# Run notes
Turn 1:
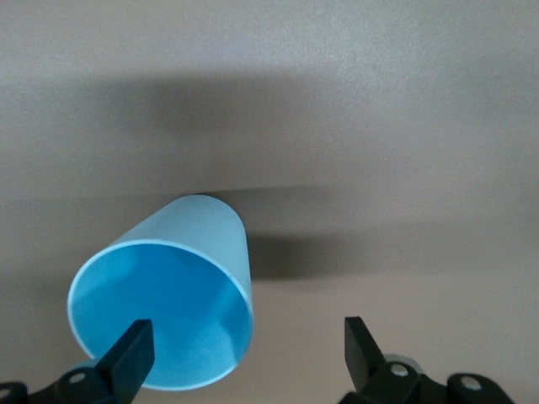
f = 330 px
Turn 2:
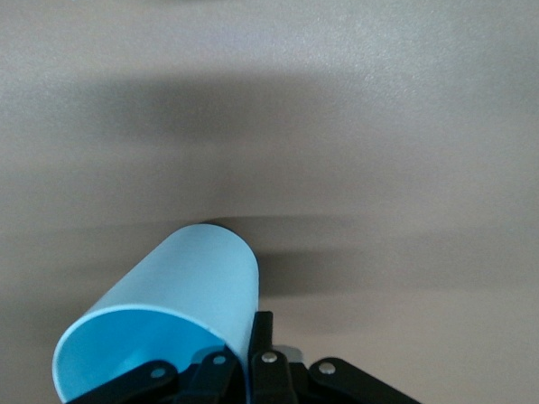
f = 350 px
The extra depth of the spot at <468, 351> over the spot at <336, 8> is 0.057m.
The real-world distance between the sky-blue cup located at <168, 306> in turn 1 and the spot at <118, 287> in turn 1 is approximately 0.030m.
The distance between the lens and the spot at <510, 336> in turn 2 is 0.211m.
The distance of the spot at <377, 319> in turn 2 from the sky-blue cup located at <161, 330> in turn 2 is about 0.125m.
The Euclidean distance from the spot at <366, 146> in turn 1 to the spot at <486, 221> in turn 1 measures 0.094m.
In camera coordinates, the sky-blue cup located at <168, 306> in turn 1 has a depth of 0.183m.
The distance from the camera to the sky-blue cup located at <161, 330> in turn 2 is 0.180m.
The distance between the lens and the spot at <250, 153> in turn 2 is 0.183m.
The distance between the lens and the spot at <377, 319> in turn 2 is 0.212m.
